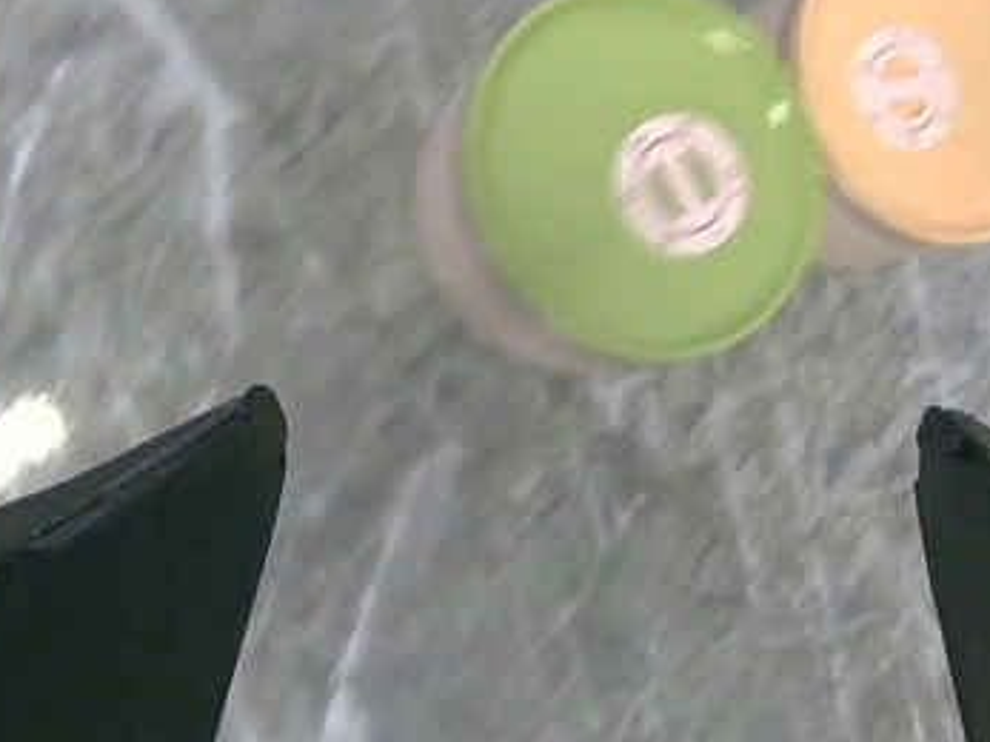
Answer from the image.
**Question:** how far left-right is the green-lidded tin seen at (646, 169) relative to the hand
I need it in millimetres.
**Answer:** 5 to the right

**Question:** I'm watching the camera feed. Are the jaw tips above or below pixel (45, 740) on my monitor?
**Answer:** above

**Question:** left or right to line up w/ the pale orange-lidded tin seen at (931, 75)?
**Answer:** right

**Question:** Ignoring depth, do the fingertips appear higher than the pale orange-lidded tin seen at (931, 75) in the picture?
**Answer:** no

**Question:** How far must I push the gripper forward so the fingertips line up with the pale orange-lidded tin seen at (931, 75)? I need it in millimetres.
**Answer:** 217

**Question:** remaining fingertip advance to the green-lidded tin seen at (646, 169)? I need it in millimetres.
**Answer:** 160

